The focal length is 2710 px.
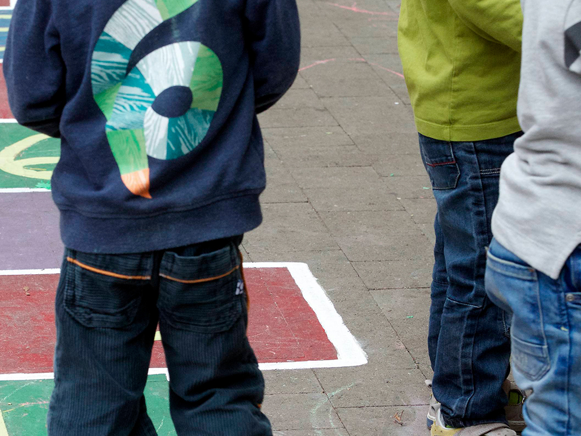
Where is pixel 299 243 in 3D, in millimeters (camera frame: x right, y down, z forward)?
(30, 90, 9524)

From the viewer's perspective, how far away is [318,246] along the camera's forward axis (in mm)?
9495

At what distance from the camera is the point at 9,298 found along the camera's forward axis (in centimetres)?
856

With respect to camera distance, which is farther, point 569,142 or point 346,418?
point 346,418

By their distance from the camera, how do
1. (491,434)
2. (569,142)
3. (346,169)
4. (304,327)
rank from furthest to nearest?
(346,169) → (304,327) → (491,434) → (569,142)

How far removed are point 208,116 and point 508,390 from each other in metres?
2.44

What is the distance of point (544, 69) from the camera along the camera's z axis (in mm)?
5119

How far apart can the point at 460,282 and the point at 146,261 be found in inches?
65.1

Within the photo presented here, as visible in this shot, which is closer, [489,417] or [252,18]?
[252,18]

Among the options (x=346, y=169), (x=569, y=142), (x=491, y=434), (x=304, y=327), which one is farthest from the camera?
(x=346, y=169)

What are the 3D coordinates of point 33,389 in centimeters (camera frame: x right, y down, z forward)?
(-72, 48, 759)

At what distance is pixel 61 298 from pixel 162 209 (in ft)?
1.25

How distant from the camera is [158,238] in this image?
17.4 feet

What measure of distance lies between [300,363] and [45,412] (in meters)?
0.95

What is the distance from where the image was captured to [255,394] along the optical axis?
576 cm

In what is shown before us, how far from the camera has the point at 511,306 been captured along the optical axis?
5.48 meters

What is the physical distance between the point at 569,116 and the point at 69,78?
979 mm

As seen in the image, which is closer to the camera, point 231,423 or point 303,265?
point 231,423

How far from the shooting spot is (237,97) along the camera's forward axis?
5.41m

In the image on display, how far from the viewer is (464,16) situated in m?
6.29

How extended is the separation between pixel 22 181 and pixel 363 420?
10.4 ft

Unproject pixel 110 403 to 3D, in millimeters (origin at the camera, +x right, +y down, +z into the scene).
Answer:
(-371, 381, 5568)

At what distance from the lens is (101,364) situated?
553cm
